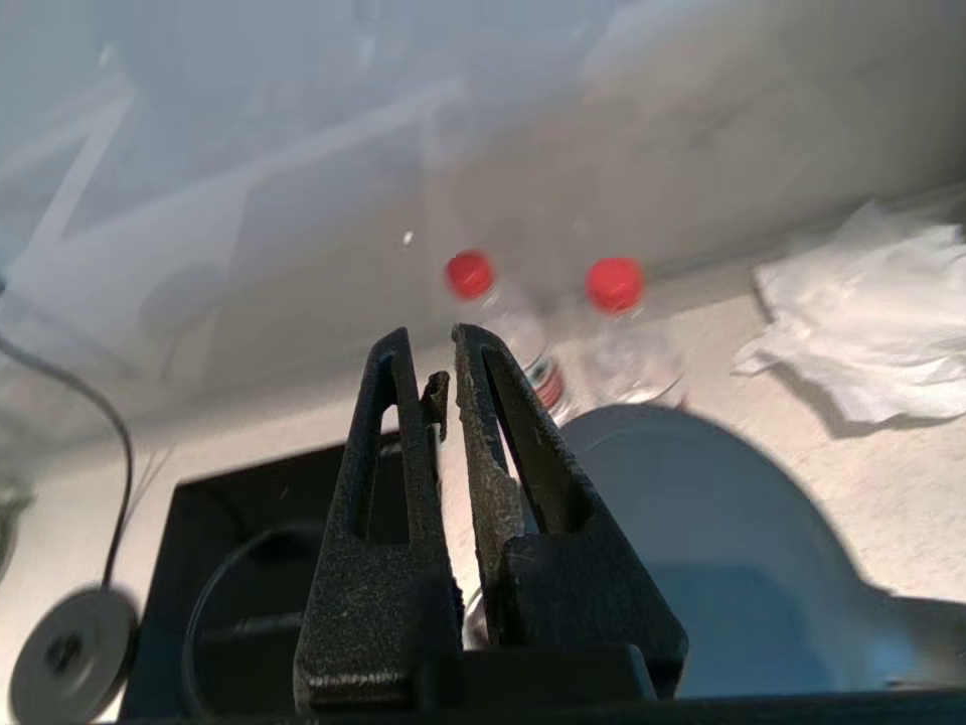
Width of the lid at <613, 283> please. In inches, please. 1.2 in
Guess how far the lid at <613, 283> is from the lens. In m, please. 0.373 m
